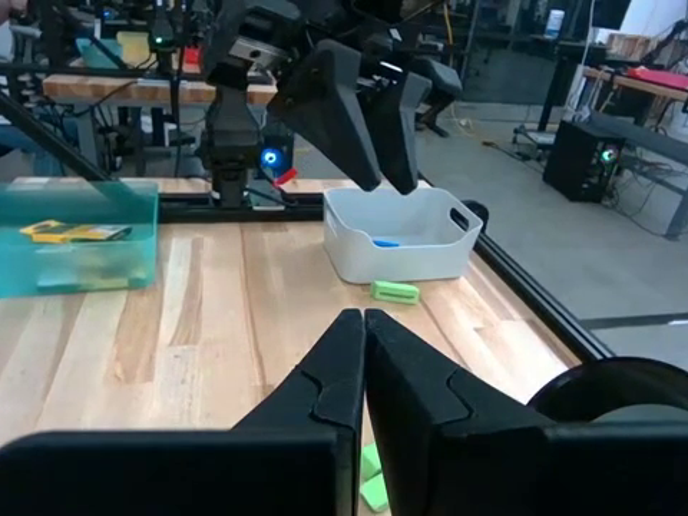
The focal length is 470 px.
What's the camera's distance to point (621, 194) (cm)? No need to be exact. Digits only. 331
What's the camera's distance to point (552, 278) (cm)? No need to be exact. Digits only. 237
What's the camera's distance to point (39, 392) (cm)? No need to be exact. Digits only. 39
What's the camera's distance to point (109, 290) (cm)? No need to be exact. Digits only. 53
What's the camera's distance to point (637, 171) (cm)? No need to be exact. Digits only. 315
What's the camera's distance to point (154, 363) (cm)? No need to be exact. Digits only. 44
